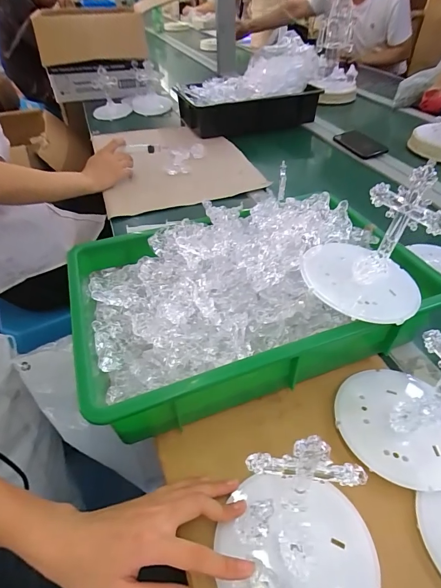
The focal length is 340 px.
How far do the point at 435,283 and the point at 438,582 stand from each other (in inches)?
11.00

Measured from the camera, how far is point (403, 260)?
1.333ft

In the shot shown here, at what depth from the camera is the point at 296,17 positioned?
4.998 feet

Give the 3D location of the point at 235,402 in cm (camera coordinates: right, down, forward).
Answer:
(1.7, 12.2, 38.3)

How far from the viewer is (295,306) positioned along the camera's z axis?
374mm

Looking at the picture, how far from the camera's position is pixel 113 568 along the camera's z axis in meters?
0.25

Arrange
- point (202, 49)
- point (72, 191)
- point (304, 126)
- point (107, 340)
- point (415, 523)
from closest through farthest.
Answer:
point (415, 523)
point (107, 340)
point (72, 191)
point (304, 126)
point (202, 49)

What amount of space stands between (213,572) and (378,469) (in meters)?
0.18

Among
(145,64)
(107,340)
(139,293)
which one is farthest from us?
(145,64)

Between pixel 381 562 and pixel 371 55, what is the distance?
1927 millimetres

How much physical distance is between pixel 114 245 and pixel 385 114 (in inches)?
44.57

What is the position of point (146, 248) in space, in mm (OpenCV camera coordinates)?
(-104, -64, 482)

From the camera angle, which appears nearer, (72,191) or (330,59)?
(72,191)

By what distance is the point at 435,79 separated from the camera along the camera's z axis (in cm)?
105.7

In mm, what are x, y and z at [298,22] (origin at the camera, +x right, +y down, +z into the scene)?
(363, -1259, 1582)

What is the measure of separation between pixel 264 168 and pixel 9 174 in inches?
27.41

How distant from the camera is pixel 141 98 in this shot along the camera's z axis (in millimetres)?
1324

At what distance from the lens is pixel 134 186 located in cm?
82.0

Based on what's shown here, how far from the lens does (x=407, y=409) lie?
1.146 feet

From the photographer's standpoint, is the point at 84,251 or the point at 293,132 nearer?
the point at 84,251

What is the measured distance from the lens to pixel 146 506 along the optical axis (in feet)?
0.94

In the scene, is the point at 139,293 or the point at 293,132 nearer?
the point at 139,293

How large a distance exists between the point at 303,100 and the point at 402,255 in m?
0.82
